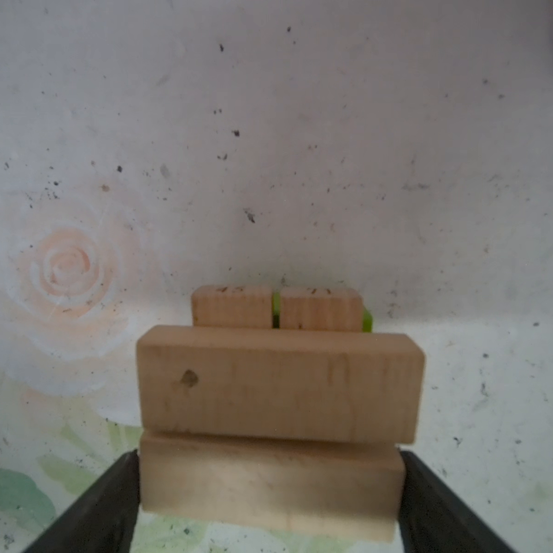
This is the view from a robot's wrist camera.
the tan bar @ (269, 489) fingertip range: 7 mm
